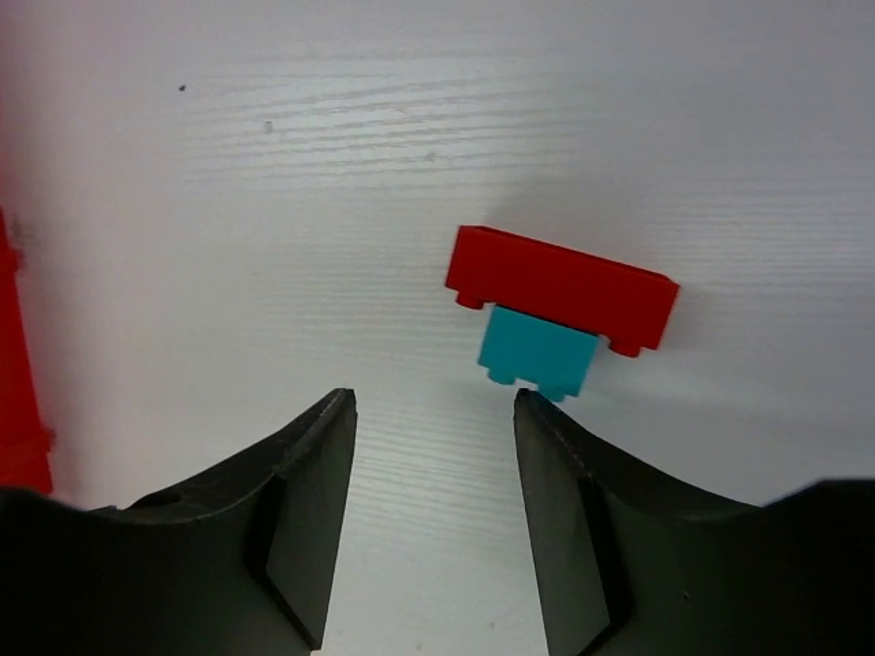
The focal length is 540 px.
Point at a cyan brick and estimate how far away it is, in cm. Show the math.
Pixel: (539, 349)
Edges: (483, 340), (587, 372)
Size in the image = √((587 − 483)² + (372 − 340)²) = 109 px
True size ≈ 3.2 cm
Depth = focal length × true size / size in the image = 540 × 3.2 / 109 = 15.9 cm
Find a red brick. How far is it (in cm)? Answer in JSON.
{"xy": [561, 284], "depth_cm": 15.5}
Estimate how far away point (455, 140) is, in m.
0.182
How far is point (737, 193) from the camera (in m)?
0.160
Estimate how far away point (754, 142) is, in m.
0.157
